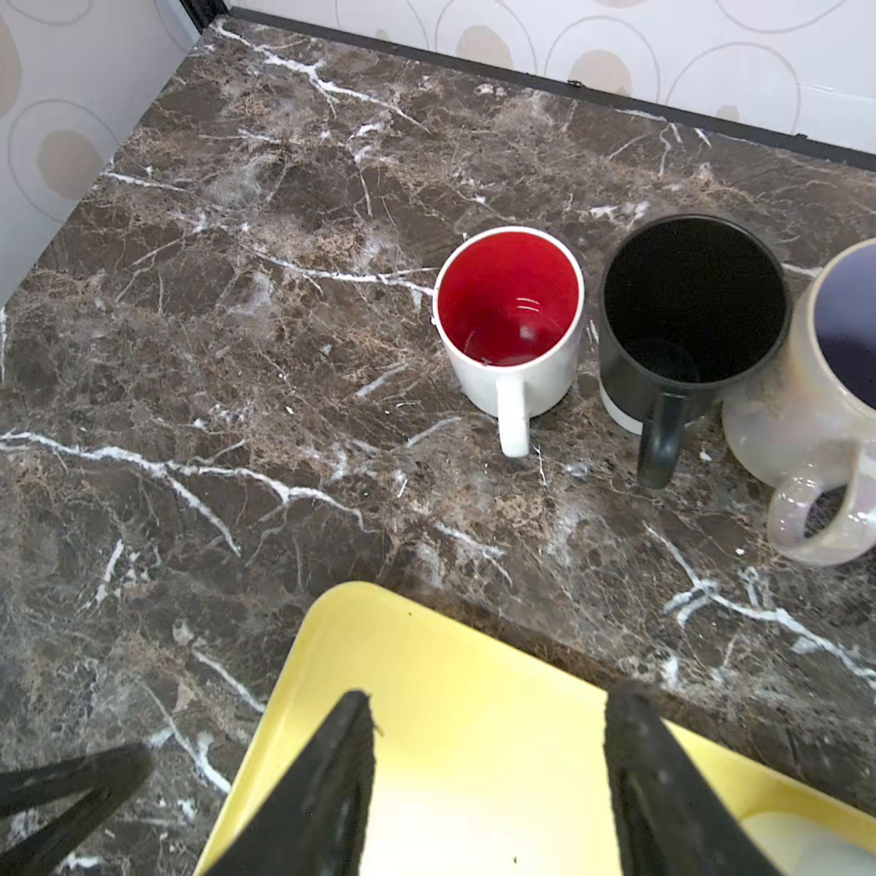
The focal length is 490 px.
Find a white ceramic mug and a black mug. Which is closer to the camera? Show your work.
White ceramic mug: pixel (508, 308), depth ≈ 32.6 cm
Black mug: pixel (693, 296), depth ≈ 28.4 cm
Depths: 28.4 < 32.6
Closer to the camera: black mug
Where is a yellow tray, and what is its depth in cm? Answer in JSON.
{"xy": [488, 798], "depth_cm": 26.8}
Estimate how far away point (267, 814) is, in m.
0.063
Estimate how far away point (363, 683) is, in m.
0.292
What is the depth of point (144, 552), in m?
0.336
